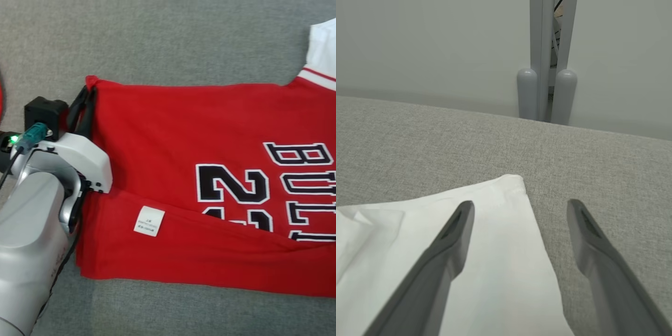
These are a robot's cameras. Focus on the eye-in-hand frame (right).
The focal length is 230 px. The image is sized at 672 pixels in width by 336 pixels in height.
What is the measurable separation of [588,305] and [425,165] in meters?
0.14

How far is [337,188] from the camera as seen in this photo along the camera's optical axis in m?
0.17

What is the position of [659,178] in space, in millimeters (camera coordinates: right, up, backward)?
(107, -7, -150)

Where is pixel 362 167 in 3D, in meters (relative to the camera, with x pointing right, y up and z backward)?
(-0.109, 0.000, -0.183)

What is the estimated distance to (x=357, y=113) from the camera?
0.775 ft

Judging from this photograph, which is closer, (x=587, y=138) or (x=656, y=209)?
(x=656, y=209)

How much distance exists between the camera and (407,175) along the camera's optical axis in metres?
0.17

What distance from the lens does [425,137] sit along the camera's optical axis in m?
0.20

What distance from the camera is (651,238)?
0.405 ft

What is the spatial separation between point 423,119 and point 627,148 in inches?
7.00

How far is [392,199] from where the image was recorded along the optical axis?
0.528ft

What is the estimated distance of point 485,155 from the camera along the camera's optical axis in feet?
0.59

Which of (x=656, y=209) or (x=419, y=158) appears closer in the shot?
(x=656, y=209)

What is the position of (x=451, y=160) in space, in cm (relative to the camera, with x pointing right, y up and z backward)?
(-4.0, 0.6, -17.8)

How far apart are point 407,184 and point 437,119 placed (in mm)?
75

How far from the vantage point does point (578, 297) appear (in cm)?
11.2

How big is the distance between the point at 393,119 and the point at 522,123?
121 mm

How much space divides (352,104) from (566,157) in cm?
22.7

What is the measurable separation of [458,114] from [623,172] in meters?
0.15

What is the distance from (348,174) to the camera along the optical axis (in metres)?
0.18
